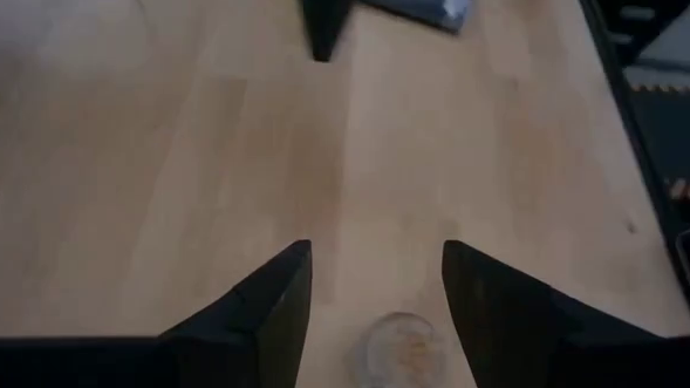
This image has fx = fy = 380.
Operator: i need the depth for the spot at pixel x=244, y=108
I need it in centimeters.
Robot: 30.1
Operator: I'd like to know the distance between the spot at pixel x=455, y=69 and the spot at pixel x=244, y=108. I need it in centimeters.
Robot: 19.2
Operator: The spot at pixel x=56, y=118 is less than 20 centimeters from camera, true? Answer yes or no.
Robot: No.
